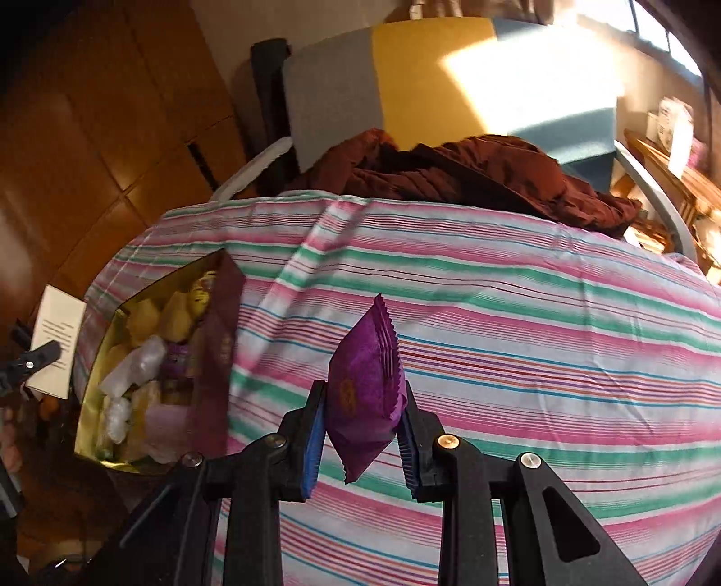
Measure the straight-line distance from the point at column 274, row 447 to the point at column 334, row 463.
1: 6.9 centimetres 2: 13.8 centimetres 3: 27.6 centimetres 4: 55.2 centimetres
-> 2: 13.8 centimetres
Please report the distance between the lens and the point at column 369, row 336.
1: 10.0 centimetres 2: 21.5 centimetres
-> 1: 10.0 centimetres
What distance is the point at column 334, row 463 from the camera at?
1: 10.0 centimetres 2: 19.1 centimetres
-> 2: 19.1 centimetres
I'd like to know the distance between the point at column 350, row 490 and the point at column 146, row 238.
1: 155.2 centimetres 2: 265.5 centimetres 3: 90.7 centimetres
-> 3: 90.7 centimetres
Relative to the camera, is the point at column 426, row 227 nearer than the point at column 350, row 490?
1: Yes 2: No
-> 2: No
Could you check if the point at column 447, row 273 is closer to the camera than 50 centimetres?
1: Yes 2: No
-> 1: Yes
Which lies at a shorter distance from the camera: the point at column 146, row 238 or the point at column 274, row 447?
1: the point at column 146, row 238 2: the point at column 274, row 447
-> 2: the point at column 274, row 447
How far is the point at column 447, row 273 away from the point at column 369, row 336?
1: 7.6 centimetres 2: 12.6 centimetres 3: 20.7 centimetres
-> 3: 20.7 centimetres
